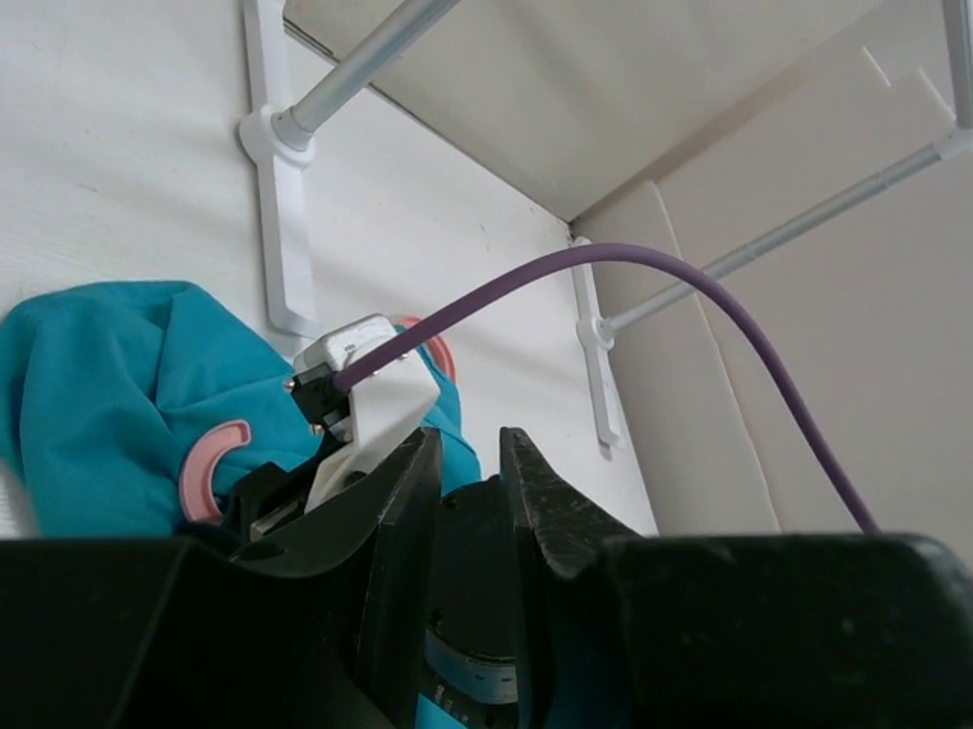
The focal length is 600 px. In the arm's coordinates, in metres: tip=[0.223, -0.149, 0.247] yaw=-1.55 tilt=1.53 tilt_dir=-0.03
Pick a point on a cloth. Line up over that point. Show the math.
Cloth: pixel (119, 372)
Where the gripper would land: (92, 607)
Gap right in the image ~ -0.037 m (measured in the arm's xy plane; from this camera angle, the point appears right of the landing spot)
Gap up in the image ~ 0.101 m
Image right, in the arm's axes = (cos(yaw), sin(yaw)) = (cos(-1.55), sin(-1.55)) = (0.021, -1.000)
Image up, in the arm's axes = (-sin(yaw), cos(yaw)) = (1.000, 0.021)
Move = gap right * image right + gap up * image up = -0.037 * (0.021, -1.000) + 0.101 * (1.000, 0.021) = (0.100, 0.039) m
Goal = tip + move = (0.223, -0.149) + (0.100, 0.039) = (0.323, -0.110) m
Length of the move = sqrt(0.100**2 + 0.039**2) = 0.107 m
Lined up to begin with (within 0.02 m)? 0.107 >= 0.02, so no
